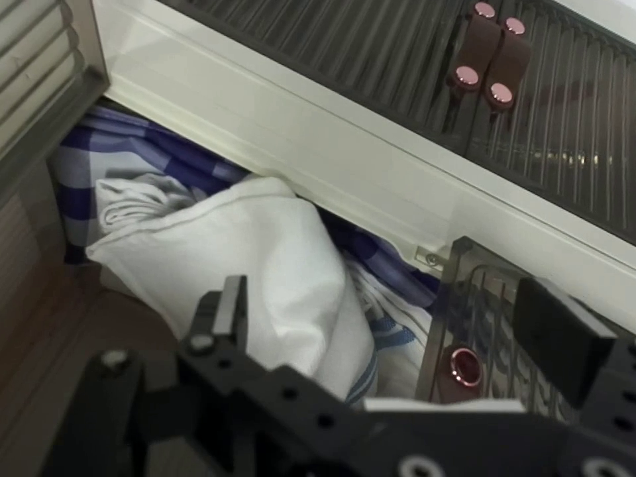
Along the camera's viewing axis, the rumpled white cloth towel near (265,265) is 23.4 centimetres out.
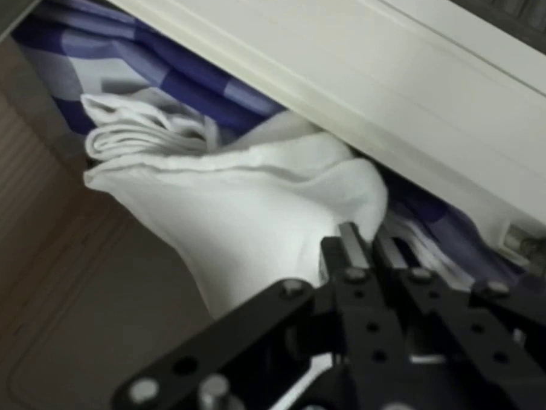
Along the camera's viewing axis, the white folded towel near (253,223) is 18.0 centimetres out.
